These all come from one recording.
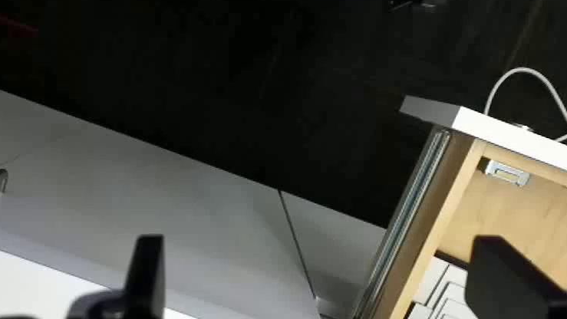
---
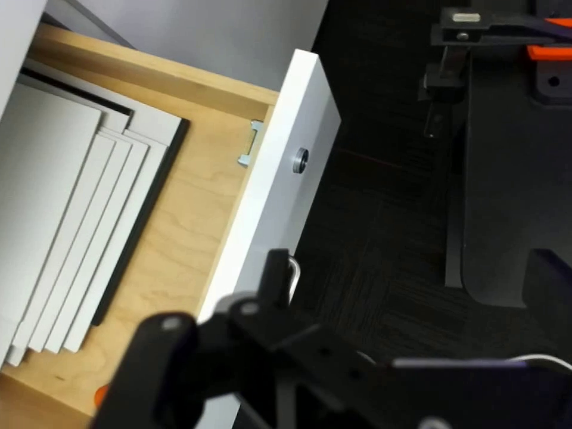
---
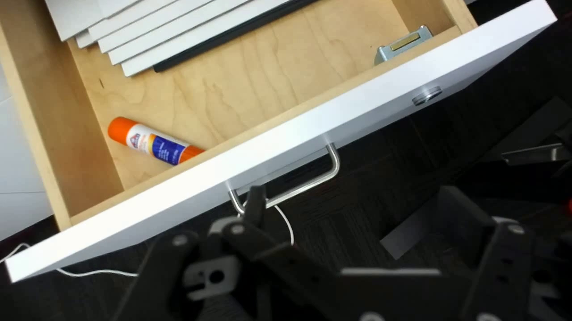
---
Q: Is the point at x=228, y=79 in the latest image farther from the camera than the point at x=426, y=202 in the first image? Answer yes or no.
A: no
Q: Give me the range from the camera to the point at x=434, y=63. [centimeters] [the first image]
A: 126.7
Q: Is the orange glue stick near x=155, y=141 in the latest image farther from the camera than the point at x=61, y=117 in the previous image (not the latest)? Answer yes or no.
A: no
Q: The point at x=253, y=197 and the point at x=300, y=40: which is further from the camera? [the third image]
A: point at x=300, y=40
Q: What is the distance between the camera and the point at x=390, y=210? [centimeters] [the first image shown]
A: 131.2
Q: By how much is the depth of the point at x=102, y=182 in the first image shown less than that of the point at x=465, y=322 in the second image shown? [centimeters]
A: 21.4
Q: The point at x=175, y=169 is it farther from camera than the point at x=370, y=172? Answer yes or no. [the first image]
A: no
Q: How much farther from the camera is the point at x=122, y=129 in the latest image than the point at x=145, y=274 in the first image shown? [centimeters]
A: 20.4
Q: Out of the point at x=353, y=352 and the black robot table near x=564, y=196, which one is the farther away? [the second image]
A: black robot table near x=564, y=196
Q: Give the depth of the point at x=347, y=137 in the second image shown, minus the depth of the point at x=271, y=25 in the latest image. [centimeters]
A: 77.4
